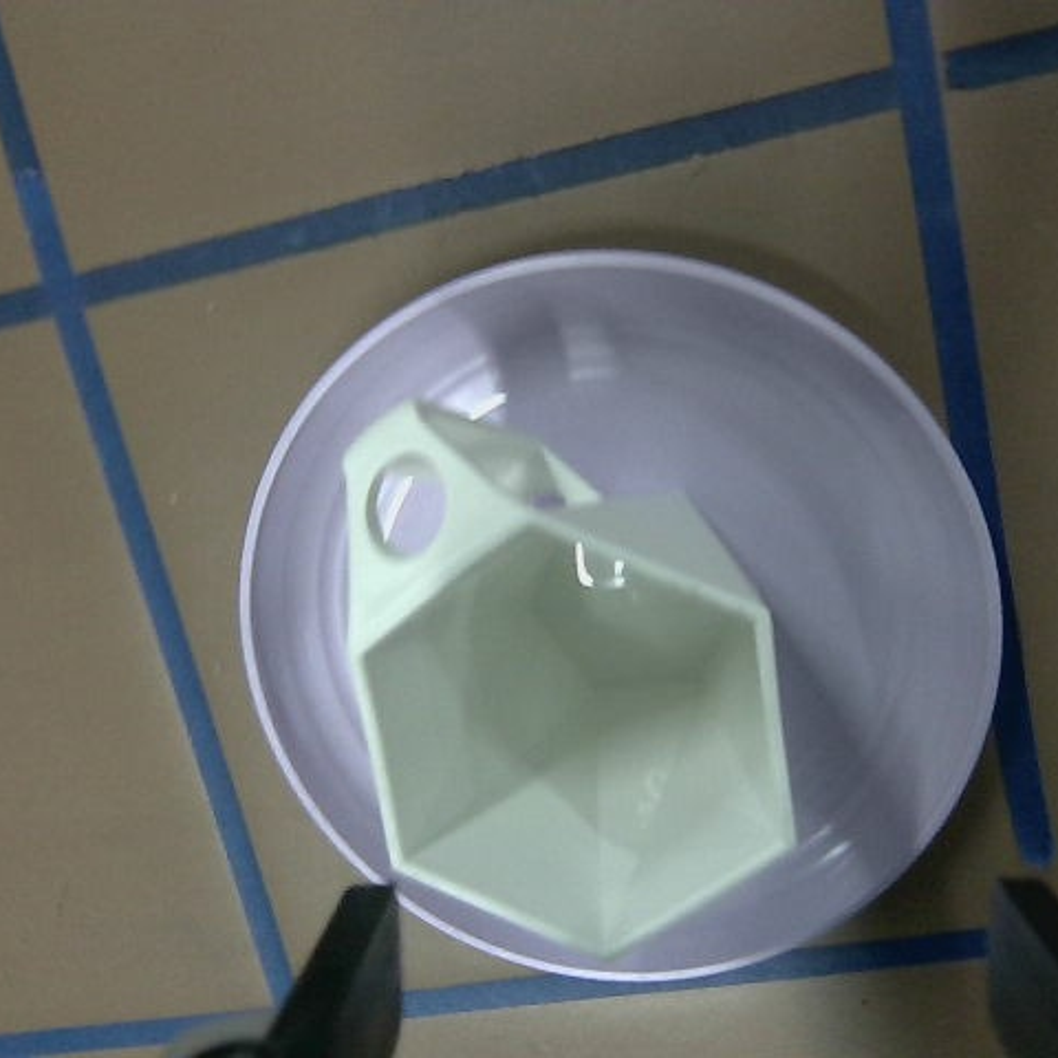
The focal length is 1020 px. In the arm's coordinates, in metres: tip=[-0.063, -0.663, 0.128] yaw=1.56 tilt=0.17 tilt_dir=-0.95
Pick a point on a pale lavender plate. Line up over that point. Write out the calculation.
Pale lavender plate: pixel (836, 441)
Spot straight below the gripper: (730, 641)
Gap right in the image ≈ 0.026 m
Gap up in the image ≈ 0.058 m
Image right, in the arm's axes = (cos(yaw), sin(yaw)) = (cos(1.56), sin(1.56)) = (0.011, 1.000)
Image up, in the arm's axes = (-sin(yaw), cos(yaw)) = (-1.000, 0.011)
Move = gap right × image right + gap up × image up = 0.026 × (0.011, 1.000) + 0.058 × (-1.000, 0.011) = (-0.058, 0.027) m
Goal = tip + move = (-0.063, -0.663) + (-0.058, 0.027) = (-0.121, -0.636) m
Length of the move = √((-0.058)² + 0.027²) = 0.064 m
Already lined up (within 0.02 m)? 0.064 ≥ 0.02, so no
